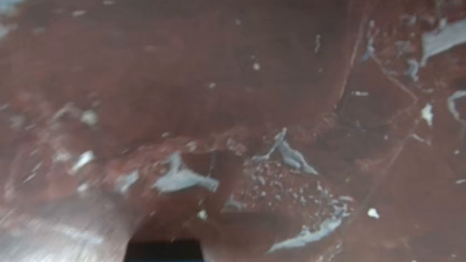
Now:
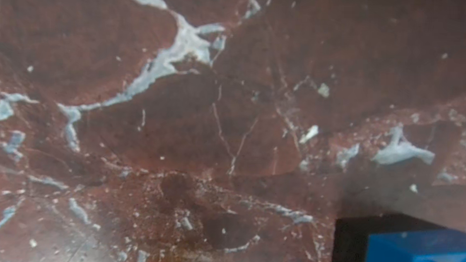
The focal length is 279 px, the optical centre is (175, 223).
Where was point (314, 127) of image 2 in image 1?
[86, 153]
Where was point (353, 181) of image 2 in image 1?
[136, 206]
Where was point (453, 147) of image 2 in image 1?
[237, 176]
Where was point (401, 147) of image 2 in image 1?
[182, 175]
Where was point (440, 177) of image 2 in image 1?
[229, 205]
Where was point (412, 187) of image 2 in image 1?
[201, 213]
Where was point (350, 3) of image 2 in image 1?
[99, 30]
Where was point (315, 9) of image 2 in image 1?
[62, 35]
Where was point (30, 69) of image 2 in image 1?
out of view
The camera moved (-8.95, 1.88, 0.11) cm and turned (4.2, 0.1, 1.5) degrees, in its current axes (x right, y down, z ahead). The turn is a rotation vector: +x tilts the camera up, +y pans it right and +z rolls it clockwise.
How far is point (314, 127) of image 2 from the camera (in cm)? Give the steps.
In image 1: (86, 153)
Lens distortion: small, but non-square pixels can throw off triangulation
Depth by eye ≈ 10.9 cm
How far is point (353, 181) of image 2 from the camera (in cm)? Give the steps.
In image 1: (136, 206)
Lens distortion: small
Corrected for the turn = (136, 206) rotated by (-4.2, -0.1, -1.5) degrees = (135, 228)
Shift in x = 135 - 353 = -218 px
Pixels from centre = 135 - 175 = -40 px
Depth = (focal length · move right - pixels from centre · move ahead) / shift = (279 · (-8.95) - (-40) · 0.11) / (-218) = (-2497.05 - (-4.4)) / (-218) = -2492.65 / (-218) = 11.4 cm
